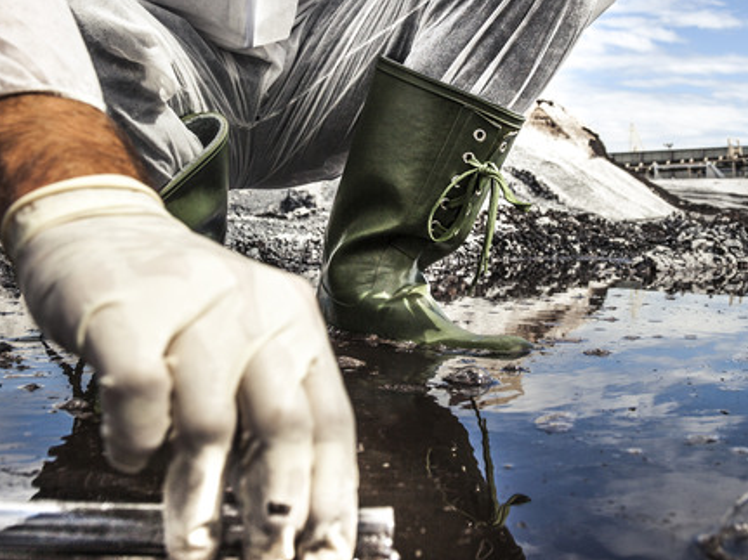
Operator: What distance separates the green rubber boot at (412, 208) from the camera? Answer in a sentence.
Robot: From the viewpoint of this photo, the green rubber boot at (412, 208) is 103.3 centimetres away.
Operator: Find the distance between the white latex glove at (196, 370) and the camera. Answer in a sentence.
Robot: In this image, the depth of the white latex glove at (196, 370) is roughly 46.7 centimetres.
